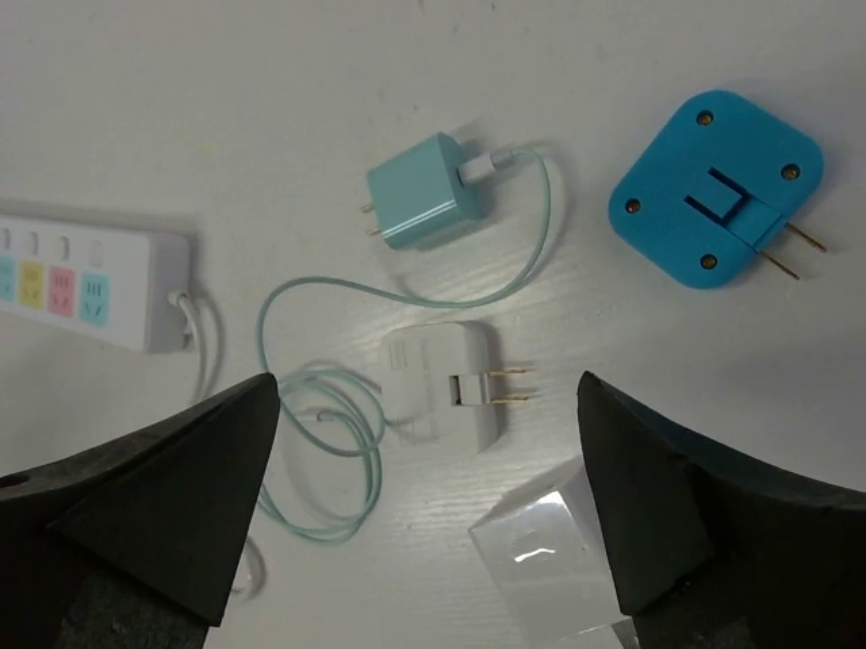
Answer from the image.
Which way would a fan aimed from the white plug at (x=435, y=365) at the white power strip at (x=100, y=283) push the air, right or left as seen by the camera?
Left
Is it accurate to tell a viewer of this photo that the white plug at (x=435, y=365) sits on the left side of the white power strip at (x=100, y=283)?
No
